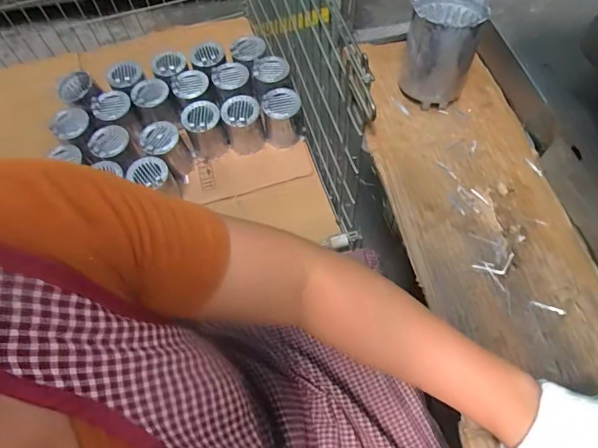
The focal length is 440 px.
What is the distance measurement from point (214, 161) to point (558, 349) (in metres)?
0.827

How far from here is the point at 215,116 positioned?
0.975m

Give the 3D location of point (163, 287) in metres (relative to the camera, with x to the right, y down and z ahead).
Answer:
(-0.090, 0.042, 0.288)

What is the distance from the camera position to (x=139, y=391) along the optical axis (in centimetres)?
25.8

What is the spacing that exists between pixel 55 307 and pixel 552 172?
1.790 feet

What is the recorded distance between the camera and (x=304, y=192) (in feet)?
3.418

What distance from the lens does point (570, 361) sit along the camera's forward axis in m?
0.450

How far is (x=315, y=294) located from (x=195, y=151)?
794 millimetres

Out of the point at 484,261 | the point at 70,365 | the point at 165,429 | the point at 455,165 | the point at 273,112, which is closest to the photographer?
the point at 70,365

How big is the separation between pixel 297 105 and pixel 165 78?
32.0 centimetres

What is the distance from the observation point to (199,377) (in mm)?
300

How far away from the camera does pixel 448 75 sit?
0.575m

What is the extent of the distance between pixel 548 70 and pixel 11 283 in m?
0.607

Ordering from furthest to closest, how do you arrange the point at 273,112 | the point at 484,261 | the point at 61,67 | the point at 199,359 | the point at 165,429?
the point at 61,67 → the point at 273,112 → the point at 484,261 → the point at 199,359 → the point at 165,429

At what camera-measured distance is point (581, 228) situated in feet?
1.647

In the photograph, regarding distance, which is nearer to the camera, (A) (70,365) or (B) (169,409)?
(A) (70,365)

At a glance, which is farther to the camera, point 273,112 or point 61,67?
point 61,67

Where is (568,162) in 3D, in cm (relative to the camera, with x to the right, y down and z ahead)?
(31.4, -7.2, 50.6)

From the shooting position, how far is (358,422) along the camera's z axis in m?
0.575

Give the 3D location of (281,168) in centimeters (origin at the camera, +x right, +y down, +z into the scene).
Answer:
(-4.3, -13.4, 104.6)

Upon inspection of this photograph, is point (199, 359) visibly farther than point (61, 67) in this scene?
No

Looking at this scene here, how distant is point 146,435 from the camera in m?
0.250

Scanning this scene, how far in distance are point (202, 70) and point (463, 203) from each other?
74.2 cm
